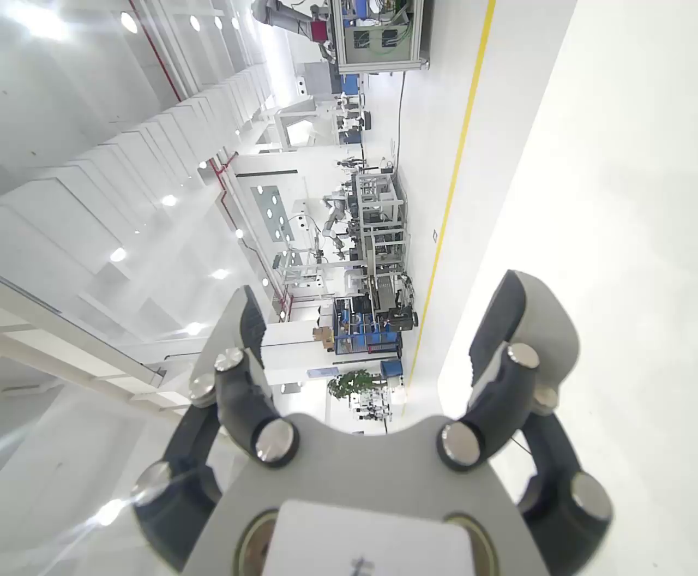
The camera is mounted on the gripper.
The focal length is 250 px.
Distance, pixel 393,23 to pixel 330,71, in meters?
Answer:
4.000
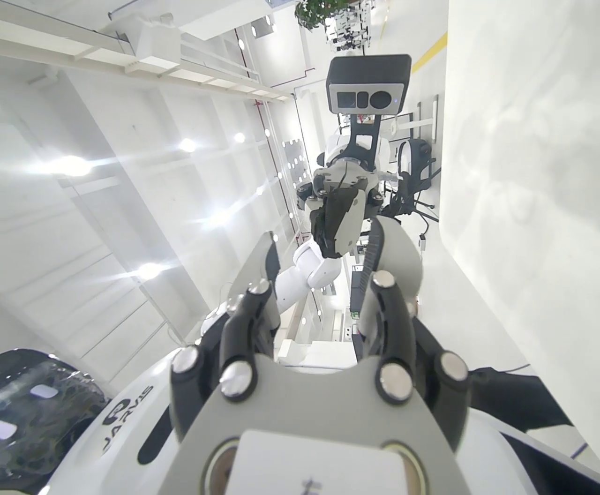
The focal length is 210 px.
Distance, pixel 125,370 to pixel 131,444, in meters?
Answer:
5.135
